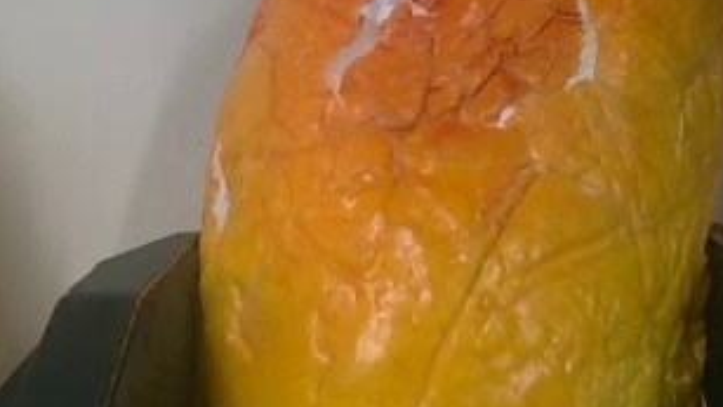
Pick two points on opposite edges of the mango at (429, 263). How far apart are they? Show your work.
Real size ~ 4.7 cm
Edge pixels: (201, 241), (704, 291)
Size in the image = sqrt((704 - 201)**2 + (291 - 241)**2) = 505 px
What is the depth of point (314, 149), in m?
0.081
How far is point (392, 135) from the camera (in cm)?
7.9
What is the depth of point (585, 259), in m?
0.075
